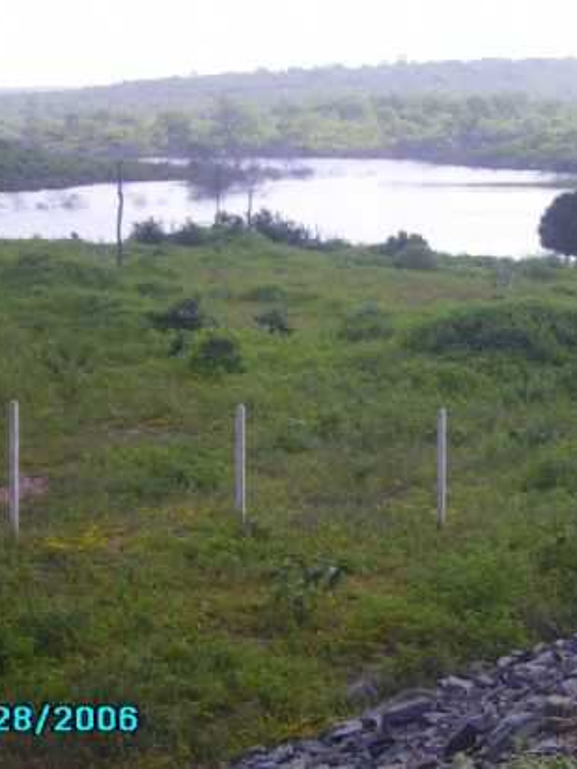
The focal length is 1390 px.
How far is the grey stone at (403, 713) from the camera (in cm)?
606.6
